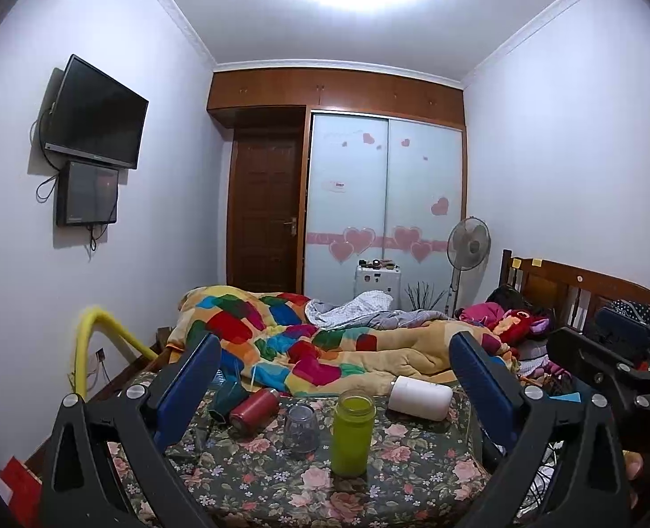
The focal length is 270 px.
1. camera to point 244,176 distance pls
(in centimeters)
293.3 cm
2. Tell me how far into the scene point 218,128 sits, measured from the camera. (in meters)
2.571 m
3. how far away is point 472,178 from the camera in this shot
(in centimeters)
220.2 cm
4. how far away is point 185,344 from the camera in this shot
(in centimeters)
93.7 cm
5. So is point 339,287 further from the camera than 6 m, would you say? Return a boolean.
false
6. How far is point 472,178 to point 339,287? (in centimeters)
162.4 cm
